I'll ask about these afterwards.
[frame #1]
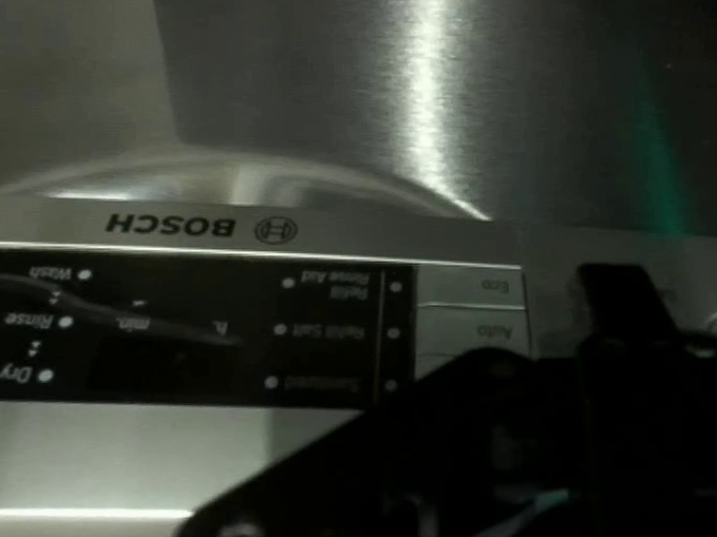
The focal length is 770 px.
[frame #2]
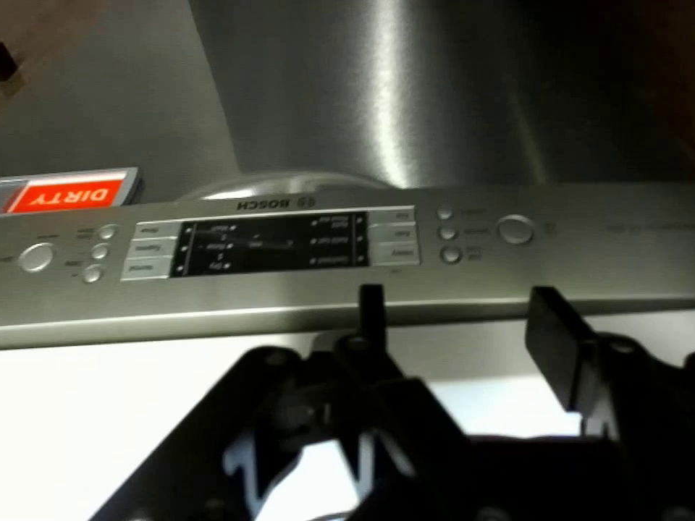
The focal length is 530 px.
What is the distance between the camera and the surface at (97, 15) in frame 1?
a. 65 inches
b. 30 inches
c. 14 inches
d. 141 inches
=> c
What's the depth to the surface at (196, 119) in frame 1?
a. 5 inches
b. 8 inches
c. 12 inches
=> c
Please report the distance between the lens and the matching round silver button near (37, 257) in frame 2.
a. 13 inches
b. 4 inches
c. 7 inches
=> a
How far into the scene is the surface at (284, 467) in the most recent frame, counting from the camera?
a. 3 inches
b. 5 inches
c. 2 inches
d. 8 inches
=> b
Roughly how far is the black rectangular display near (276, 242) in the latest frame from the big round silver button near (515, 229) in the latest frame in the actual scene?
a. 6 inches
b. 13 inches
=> a
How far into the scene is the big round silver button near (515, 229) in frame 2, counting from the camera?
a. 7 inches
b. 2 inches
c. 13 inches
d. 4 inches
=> c
